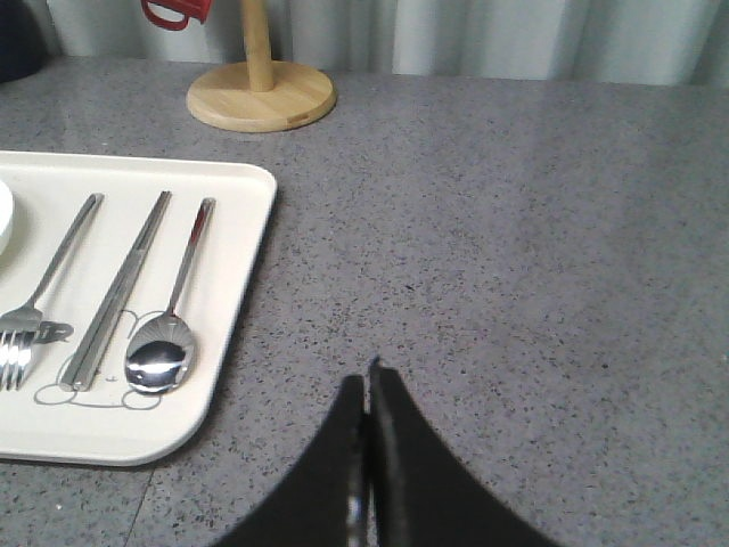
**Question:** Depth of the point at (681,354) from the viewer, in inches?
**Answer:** Approx. 13.2 in

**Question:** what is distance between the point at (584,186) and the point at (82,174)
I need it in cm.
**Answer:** Approx. 41.5 cm

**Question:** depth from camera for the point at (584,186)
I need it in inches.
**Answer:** Approx. 18.6 in

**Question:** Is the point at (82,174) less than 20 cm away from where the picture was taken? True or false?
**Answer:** False

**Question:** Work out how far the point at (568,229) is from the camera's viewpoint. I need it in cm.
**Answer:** Approx. 42.7 cm

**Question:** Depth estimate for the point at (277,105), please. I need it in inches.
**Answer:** Approx. 21.5 in

